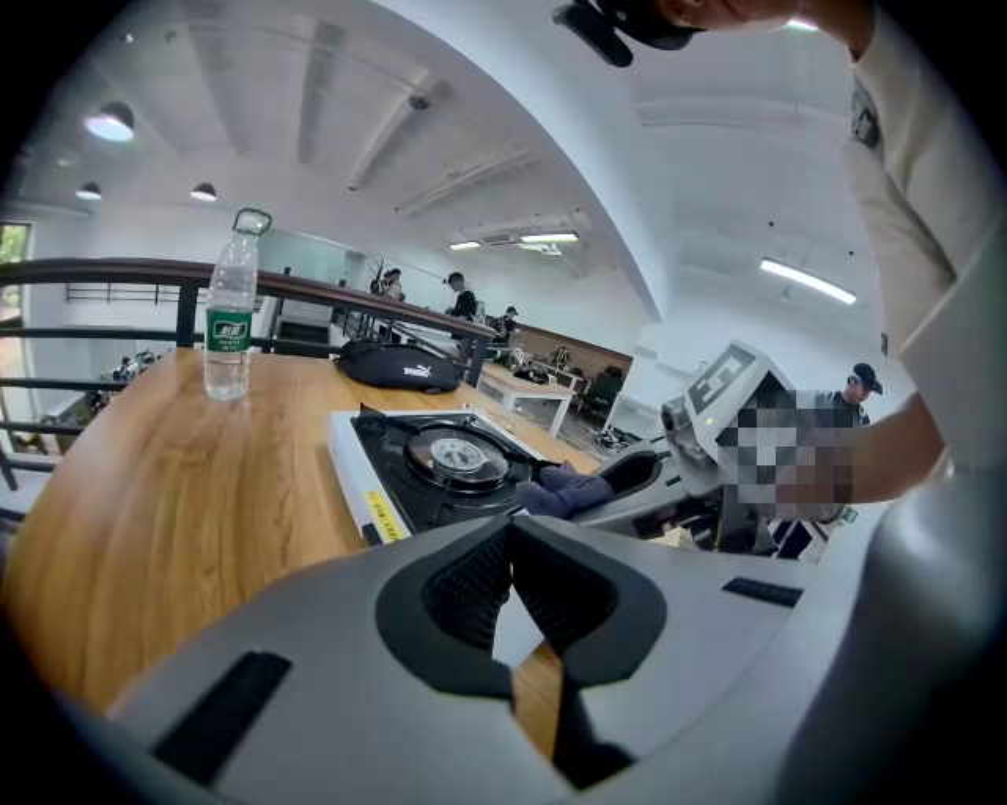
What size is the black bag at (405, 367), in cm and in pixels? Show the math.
Physical span ~ 36.4 cm
Edges: (337, 360), (455, 373)
Span in pixels = sqrt((455 - 337)**2 + (373 - 360)**2) = 119 px
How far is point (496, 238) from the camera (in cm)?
427.7
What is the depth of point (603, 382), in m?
4.000
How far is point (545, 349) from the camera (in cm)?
487.0
